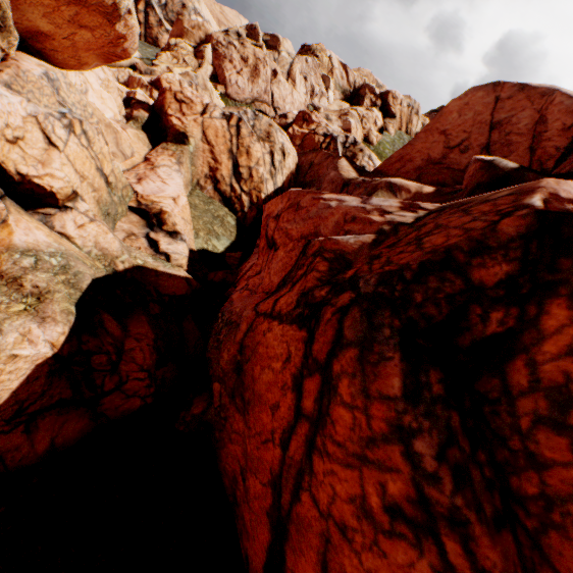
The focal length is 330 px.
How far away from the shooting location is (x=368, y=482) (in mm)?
5241

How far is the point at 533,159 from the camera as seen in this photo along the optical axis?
22.6 metres

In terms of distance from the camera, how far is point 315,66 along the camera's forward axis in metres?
47.8

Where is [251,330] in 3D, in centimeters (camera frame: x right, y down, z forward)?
(-104, 133, 969)

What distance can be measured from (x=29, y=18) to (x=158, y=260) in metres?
10.7

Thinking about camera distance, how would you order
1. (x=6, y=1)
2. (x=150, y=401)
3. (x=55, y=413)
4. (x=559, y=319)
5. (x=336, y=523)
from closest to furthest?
(x=559, y=319) → (x=336, y=523) → (x=55, y=413) → (x=150, y=401) → (x=6, y=1)

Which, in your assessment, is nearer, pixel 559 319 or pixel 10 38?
pixel 559 319

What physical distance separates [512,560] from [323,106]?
56.6 m

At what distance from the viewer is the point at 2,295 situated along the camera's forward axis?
10.1m

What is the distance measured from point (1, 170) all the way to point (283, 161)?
69.5 feet

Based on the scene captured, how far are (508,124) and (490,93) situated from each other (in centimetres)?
414

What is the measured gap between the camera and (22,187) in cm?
1182

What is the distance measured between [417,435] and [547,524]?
1.83 metres

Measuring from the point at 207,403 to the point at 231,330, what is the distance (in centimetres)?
292

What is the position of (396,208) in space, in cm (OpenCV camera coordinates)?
(320, -226, 955)

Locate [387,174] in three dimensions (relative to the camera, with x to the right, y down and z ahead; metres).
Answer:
(9.60, -10.48, 31.10)

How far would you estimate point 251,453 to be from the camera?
883 cm

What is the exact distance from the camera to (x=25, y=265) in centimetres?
1064

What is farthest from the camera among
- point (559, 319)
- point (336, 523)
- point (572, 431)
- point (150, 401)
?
point (150, 401)

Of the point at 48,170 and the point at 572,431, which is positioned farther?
the point at 48,170

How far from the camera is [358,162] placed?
110 ft

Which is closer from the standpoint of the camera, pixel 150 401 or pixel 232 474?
pixel 232 474

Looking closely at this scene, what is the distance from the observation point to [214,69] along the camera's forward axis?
121 ft
